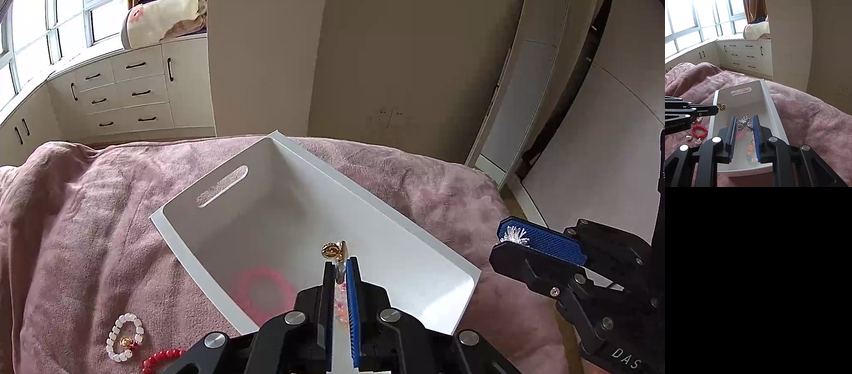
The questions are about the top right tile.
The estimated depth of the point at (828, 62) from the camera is 29 in.
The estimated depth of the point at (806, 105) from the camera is 15 in.
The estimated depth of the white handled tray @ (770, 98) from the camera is 12 in.
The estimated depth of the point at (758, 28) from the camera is 47 in.
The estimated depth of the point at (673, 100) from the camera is 6 in.
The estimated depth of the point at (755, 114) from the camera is 16 in.
